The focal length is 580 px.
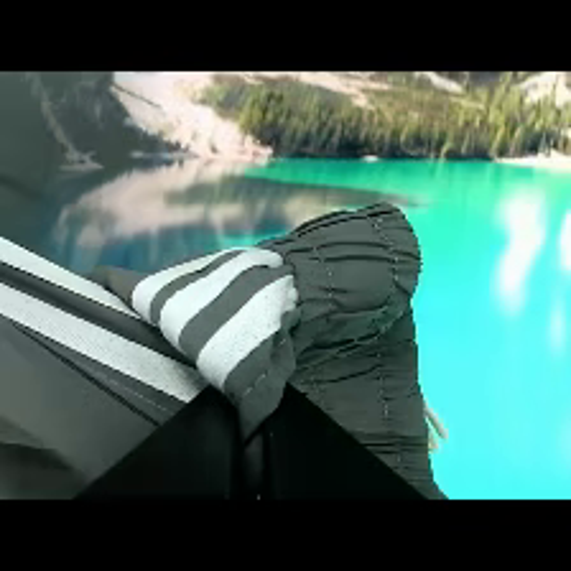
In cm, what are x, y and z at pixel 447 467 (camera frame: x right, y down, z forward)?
(17.0, 12.8, 49.8)

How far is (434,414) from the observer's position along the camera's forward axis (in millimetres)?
517

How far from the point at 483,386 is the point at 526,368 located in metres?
0.038

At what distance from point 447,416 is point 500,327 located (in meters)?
0.093

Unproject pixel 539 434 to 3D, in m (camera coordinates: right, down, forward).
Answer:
(0.239, 0.096, 0.481)

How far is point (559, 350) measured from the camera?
49.2 centimetres

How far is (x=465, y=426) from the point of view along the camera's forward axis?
0.505 m

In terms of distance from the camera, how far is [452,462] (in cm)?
49.8

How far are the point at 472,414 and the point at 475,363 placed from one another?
1.79 inches

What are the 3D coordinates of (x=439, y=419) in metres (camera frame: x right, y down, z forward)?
(0.169, 0.090, 0.514)

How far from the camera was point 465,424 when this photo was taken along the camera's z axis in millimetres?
506

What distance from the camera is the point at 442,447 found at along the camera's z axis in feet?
1.657

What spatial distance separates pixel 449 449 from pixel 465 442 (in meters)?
0.014

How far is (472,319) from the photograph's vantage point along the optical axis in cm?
53.1

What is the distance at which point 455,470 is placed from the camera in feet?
1.628

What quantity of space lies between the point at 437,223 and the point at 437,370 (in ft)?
0.481

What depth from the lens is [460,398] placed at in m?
0.515

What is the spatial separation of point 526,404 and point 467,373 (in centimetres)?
5.3
